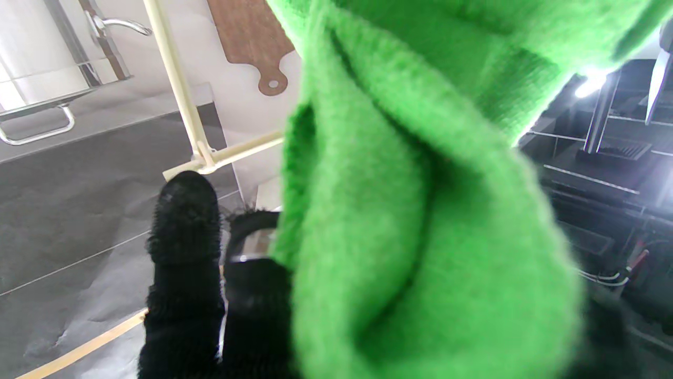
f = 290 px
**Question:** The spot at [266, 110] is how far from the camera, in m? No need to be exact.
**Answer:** 0.57 m.

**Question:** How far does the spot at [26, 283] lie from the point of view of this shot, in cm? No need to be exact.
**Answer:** 42 cm.

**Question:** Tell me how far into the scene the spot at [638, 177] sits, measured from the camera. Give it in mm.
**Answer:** 2536 mm.

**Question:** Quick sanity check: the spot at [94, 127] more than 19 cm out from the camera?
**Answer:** Yes.

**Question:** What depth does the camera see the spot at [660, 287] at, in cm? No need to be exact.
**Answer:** 213 cm.

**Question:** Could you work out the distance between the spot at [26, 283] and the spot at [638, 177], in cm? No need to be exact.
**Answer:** 388 cm.

